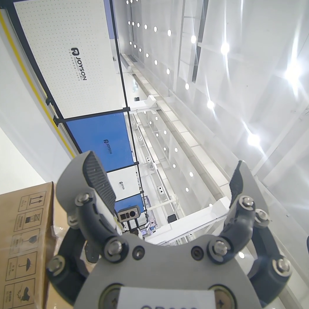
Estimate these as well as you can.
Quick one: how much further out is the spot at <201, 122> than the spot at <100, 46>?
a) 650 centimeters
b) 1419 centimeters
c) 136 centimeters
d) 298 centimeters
a)
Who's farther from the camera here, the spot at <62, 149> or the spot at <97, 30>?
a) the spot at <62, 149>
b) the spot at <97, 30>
a)
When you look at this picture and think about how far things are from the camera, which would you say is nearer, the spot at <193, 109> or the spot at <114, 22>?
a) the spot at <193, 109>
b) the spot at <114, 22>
b)
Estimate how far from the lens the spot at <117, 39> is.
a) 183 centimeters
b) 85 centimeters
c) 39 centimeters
a)
